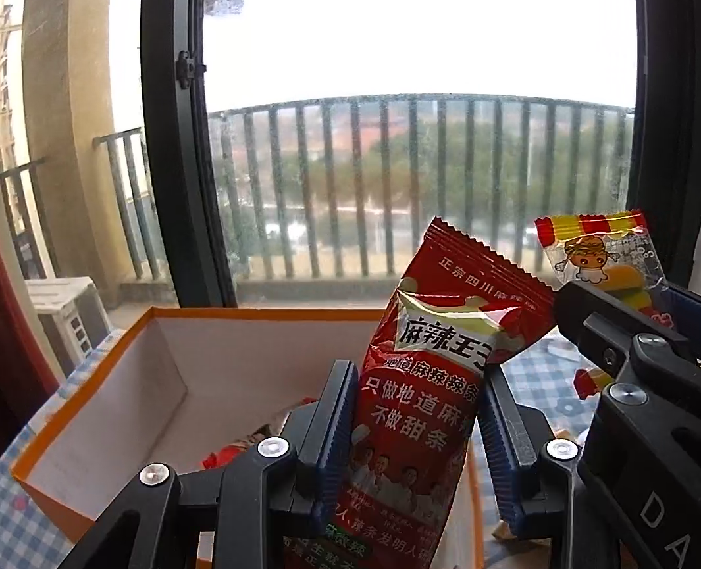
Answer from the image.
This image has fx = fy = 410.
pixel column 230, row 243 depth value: 28 inches
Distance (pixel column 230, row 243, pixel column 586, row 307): 27 inches
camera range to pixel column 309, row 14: 20 inches
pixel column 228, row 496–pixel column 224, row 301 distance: 27 inches
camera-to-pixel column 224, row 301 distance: 29 inches
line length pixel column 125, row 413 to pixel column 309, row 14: 23 inches
